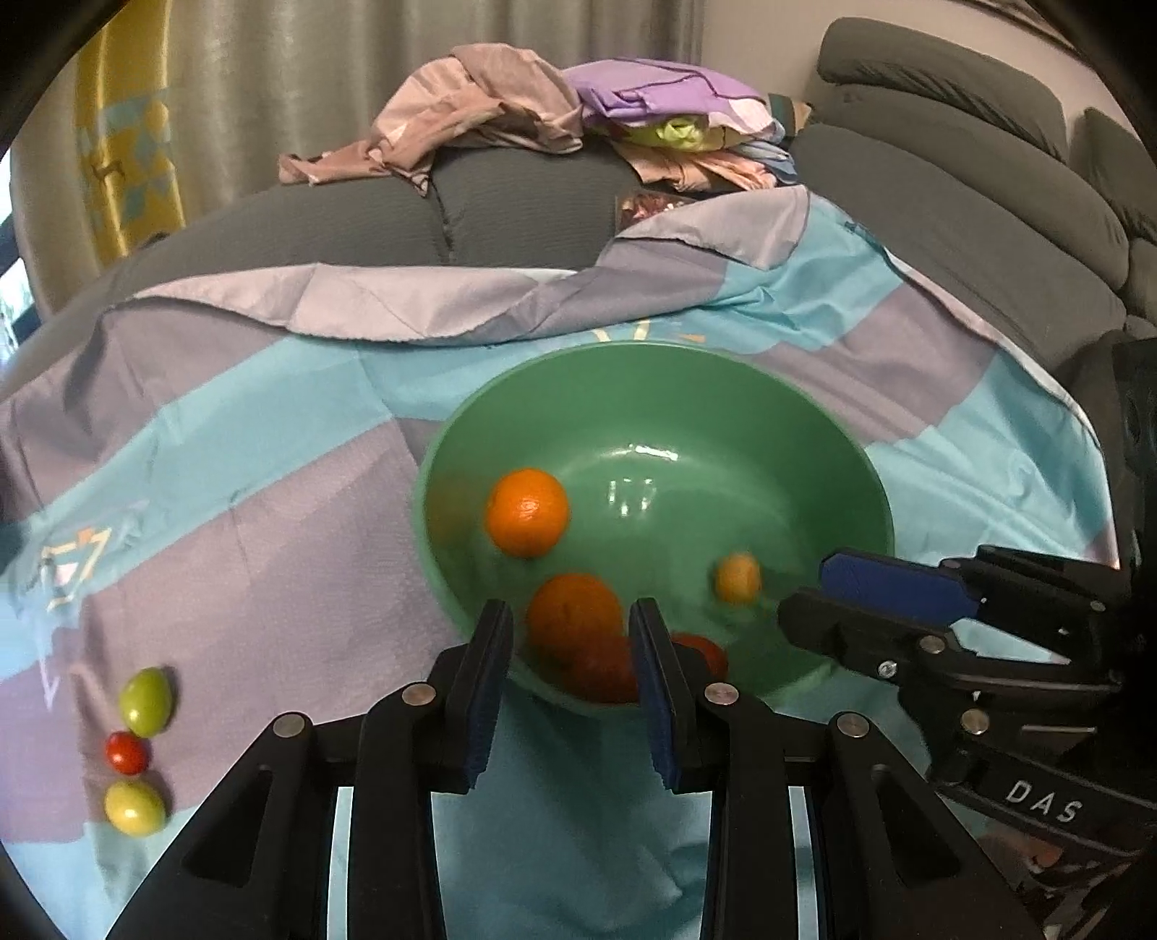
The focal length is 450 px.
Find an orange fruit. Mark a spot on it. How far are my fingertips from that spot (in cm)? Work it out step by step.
Where the fingertips would meet: at (576, 612), depth ~ 13.1 cm
Orange fruit: at (528, 510), depth ~ 21.4 cm
Forward = object depth - fingertip depth = 21.4 - 13.1 = 8.3 cm
Right of the fingertips ~ -2.3 cm
Down from the fingertips ~ -2.8 cm
Total distance = sqrt(forward**2 + right**2 + down**2) = sqrt(8.3**2 + (-2.3)**2 + (-2.8)**2) = 9.1 cm
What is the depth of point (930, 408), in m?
0.371
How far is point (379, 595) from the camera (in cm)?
19.5
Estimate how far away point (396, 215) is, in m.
0.396
